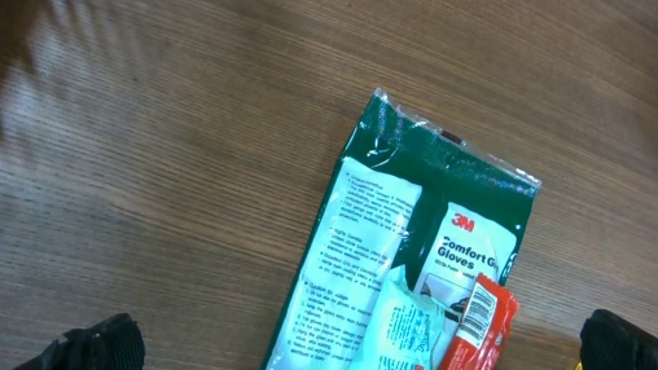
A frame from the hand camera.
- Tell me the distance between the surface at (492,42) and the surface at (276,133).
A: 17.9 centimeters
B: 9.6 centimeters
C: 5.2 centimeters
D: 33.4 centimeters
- A: 17.9 centimeters
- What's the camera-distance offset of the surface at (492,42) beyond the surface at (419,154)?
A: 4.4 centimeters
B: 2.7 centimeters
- A: 4.4 centimeters
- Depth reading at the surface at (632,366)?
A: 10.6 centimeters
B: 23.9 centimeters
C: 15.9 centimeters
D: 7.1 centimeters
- D: 7.1 centimeters
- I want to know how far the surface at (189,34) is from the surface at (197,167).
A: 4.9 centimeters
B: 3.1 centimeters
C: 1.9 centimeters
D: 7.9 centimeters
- D: 7.9 centimeters
